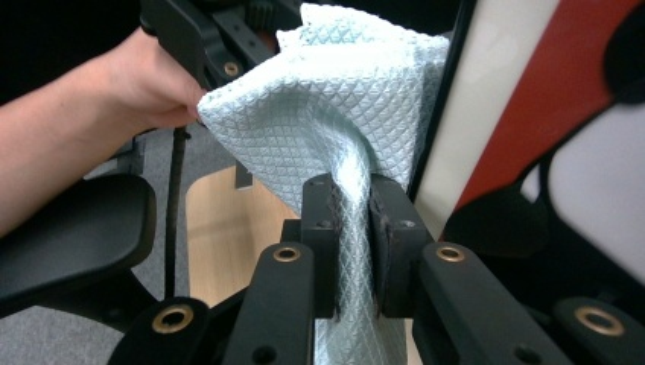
> The point at (183, 47) or the pale-green cloth at (335, 114): which one is nearer the camera?
The pale-green cloth at (335, 114) is nearer.
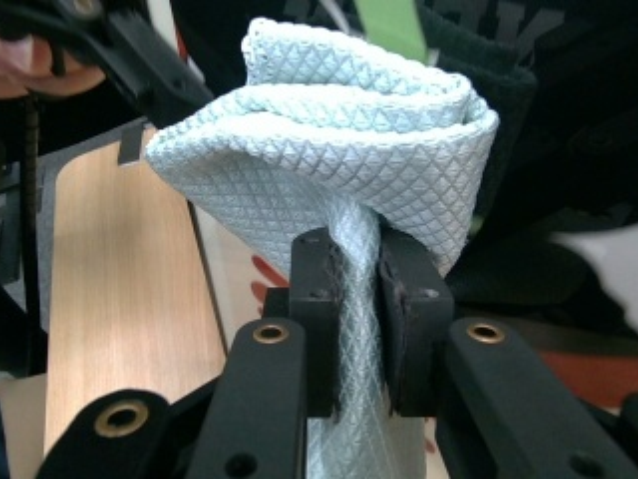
> The cloth at (343, 168) or the board at (126, 284): which one is nearer the camera?
The cloth is nearer.
